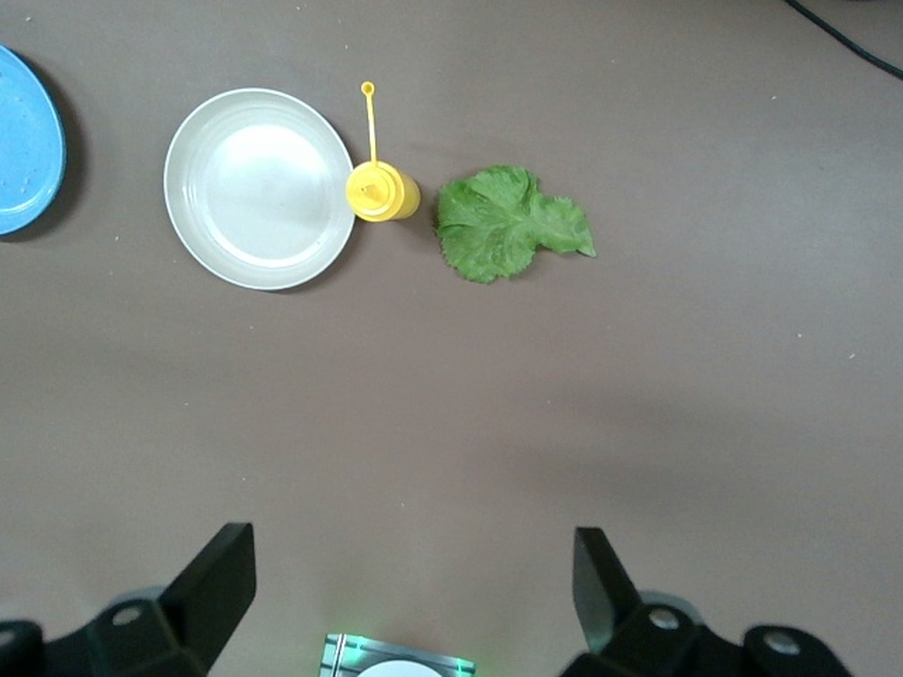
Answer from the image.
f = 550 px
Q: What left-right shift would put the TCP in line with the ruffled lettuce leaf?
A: 0.067 metres right
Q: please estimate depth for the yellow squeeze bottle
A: 0.426 metres
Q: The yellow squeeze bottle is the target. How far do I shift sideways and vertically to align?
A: 0.044 metres left, 0.146 metres up
